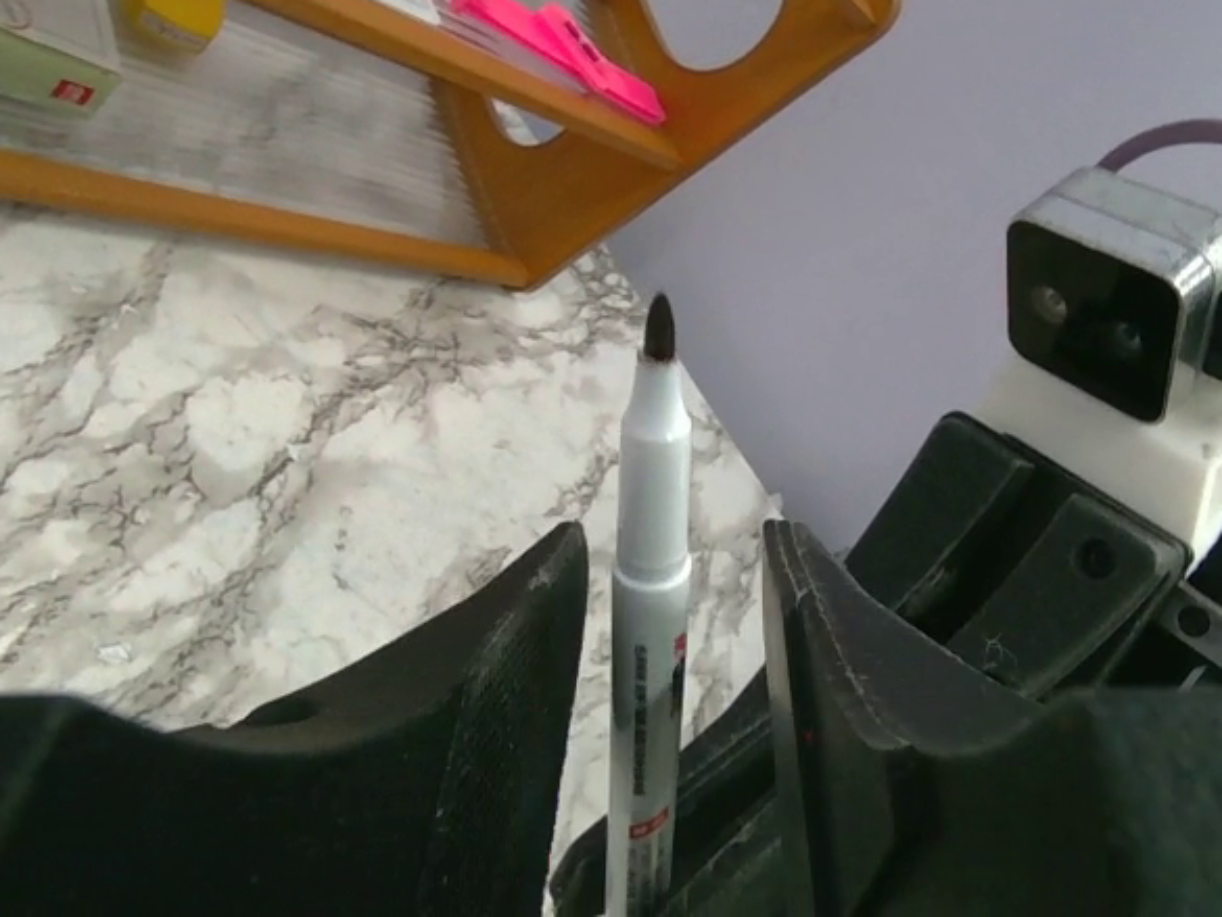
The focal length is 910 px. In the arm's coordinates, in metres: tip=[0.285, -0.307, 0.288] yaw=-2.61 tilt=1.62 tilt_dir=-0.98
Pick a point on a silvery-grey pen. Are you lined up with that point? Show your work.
Silvery-grey pen: at (652, 573)
Where the gripper would land, going straight down: (4, 897)
Error right in the picture ≈ -0.021 m, after correcting for the viewing angle (in raw pixels, the point is right of the landing spot)
Error up in the picture ≈ -0.026 m, after correcting for the viewing angle (in raw pixels, the point is above the landing spot)
Picture right, in the arm's axes = (cos(yaw), sin(yaw)) = (cos(-2.61), sin(-2.61)) = (-0.862, -0.507)
Picture up, in the arm's axes = (-sin(yaw), cos(yaw)) = (0.507, -0.862)
Move = error right * picture right + error up * picture up = -0.021 * (-0.862, -0.507) + (-0.026) * (0.507, -0.862) = (0.005, 0.033) m
Target = tip + move = (0.285, -0.307) + (0.005, 0.033) = (0.290, -0.274) m
Length of the move = sqrt(0.005^2 + 0.033^2) = 0.033 m
Lined up (within 0.02 m)? 0.033 >= 0.02, so no
